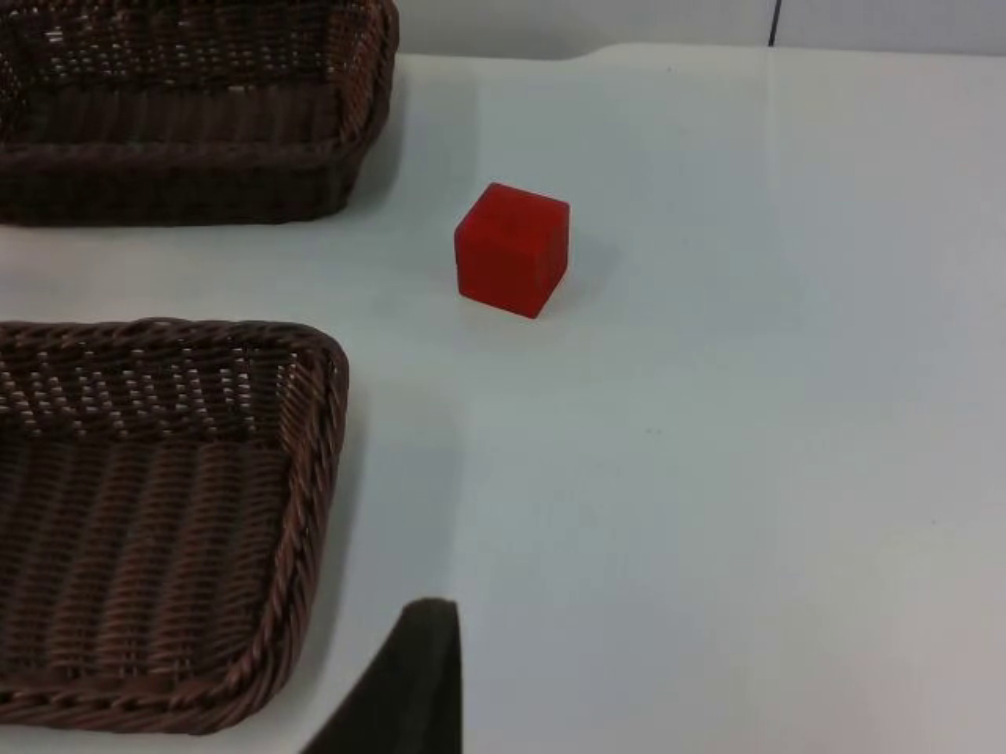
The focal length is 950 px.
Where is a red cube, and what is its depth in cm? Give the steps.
Position in the image: (511, 242)
Endpoints: (495, 305), (527, 192)
Span in pixels = sqrt((527 - 495)**2 + (305 - 192)**2) = 117 px
Actual span ~ 6.5 cm
Distance = focal length * actual span / span in pixels = 950 * 6.5 / 117 = 52.8 cm
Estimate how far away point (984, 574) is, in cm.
42.7
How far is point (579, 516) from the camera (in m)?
0.454
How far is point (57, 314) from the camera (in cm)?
55.7
